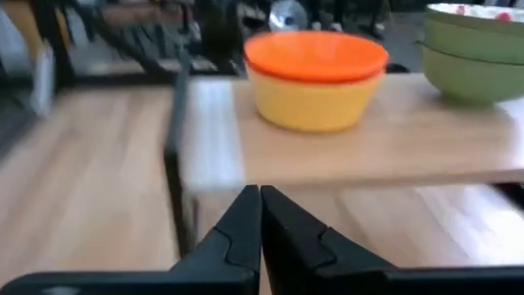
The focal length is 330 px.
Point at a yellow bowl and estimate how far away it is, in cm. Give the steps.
Pixel: (310, 107)
Opposite edges: (254, 96), (368, 102)
Size in the image = sqrt((368 - 254)^2 + (102 - 96)^2) = 114 px
Actual size: about 9.3 cm
Depth = focal length * actual size / size in the image = 330 * 9.3 / 114 = 26.9 cm
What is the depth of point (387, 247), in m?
0.36
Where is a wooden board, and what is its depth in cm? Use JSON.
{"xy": [422, 141], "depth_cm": 26.6}
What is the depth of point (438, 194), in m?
0.43
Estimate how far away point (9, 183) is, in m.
0.46
